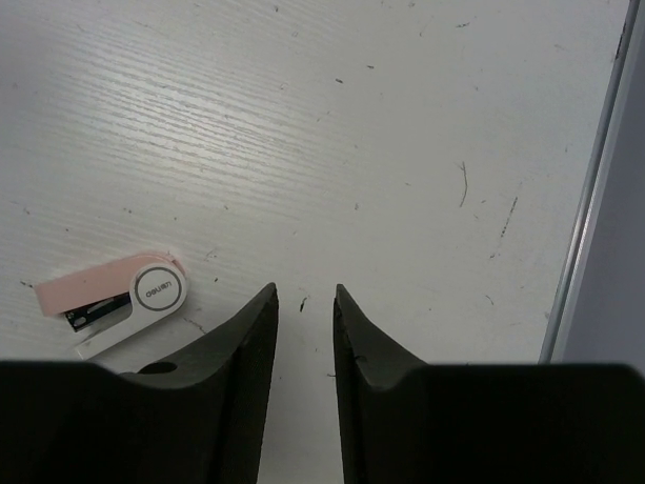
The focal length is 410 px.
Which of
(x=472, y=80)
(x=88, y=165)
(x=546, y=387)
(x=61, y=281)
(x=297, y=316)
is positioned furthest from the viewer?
(x=472, y=80)

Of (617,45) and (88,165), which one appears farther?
(617,45)

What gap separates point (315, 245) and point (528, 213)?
0.150 meters

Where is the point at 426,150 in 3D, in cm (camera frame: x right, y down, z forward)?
(6.4, -5.6, 25.6)

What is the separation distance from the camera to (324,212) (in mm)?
240

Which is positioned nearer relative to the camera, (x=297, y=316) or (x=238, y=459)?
(x=238, y=459)

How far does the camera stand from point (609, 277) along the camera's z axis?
30.2cm

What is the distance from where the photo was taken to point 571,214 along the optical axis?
28.7cm

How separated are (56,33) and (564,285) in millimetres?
342

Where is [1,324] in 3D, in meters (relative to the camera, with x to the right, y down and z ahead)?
(-0.157, 0.041, 0.199)

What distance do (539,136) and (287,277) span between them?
0.194m

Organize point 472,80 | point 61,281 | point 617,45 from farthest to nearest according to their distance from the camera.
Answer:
1. point 617,45
2. point 472,80
3. point 61,281

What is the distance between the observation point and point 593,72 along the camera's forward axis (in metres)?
0.288

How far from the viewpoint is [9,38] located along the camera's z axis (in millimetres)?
197

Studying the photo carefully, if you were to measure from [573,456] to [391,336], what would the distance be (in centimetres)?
23.0

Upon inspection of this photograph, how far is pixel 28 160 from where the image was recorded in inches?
7.87

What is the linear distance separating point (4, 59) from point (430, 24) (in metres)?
0.231

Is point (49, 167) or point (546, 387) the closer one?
point (546, 387)

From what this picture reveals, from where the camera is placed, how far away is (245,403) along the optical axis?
0.292 feet

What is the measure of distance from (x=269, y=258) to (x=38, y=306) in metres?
0.118

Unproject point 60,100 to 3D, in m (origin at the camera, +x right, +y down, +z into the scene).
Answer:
(-0.130, -0.070, 0.203)

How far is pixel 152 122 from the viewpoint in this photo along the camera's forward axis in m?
0.214

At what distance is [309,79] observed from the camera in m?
0.235
